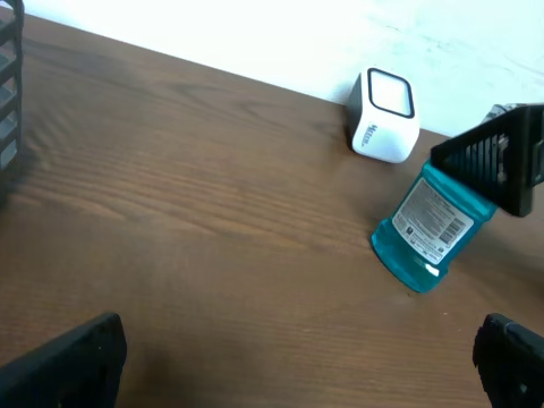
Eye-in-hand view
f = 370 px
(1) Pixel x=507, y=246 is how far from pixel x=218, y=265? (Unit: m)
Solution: 0.378 m
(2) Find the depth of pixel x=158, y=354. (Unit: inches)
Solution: 9.3 in
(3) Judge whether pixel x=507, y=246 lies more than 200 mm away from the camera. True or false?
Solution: true
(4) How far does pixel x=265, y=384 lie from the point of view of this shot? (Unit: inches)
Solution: 9.5 in
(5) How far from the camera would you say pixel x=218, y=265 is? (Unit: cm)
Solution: 30.2 cm
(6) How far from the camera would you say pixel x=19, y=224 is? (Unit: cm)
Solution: 27.7 cm
